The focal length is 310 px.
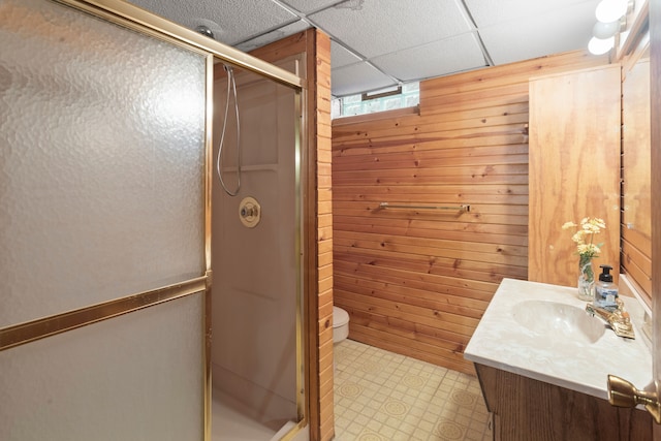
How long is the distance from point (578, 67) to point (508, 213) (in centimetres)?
93

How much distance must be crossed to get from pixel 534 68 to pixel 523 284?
4.39 ft

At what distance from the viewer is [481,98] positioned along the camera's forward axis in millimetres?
2129

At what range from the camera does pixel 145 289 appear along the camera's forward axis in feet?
3.32

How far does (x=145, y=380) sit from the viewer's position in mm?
1022

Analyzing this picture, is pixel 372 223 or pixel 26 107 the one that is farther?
pixel 372 223

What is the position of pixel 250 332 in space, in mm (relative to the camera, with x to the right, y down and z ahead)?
(-503, 702, 1970)

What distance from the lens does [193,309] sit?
1.15 meters

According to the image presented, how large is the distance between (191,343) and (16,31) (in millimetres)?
1009

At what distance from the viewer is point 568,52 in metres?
1.86

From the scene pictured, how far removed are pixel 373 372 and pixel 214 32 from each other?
7.93ft

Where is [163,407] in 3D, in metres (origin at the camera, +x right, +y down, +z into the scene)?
(-0.57, 0.64, 1.07)

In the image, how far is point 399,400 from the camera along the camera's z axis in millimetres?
2023

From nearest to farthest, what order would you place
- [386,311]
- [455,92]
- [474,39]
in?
[474,39] < [455,92] < [386,311]

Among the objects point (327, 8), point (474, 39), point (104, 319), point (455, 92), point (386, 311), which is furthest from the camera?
point (386, 311)

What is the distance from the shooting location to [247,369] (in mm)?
2006

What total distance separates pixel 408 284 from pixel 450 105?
1380 mm

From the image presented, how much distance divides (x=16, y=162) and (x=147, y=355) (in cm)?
66

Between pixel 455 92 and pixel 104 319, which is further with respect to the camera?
pixel 455 92

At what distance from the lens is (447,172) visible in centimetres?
229

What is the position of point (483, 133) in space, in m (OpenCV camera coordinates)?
(1.04, -0.59, 2.13)

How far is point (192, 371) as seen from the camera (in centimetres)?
114
